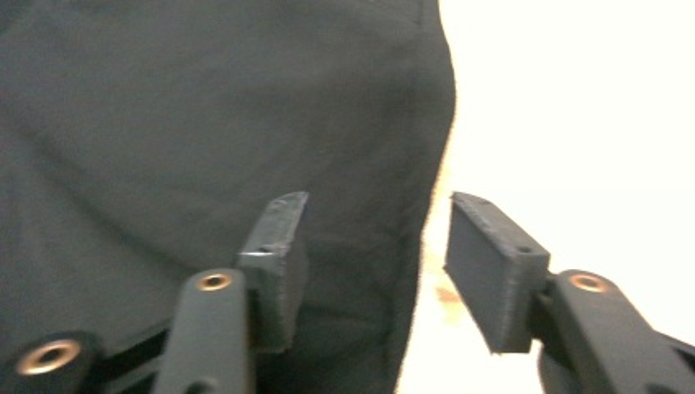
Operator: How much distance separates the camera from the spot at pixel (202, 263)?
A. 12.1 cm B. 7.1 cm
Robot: A
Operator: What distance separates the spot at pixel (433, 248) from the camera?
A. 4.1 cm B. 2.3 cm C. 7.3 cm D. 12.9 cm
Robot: D
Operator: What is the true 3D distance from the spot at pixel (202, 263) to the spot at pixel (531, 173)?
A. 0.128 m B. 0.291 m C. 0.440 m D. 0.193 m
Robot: A
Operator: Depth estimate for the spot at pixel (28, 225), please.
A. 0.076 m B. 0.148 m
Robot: B
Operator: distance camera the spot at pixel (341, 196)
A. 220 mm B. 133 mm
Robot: B
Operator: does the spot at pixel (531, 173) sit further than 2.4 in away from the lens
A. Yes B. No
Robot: A
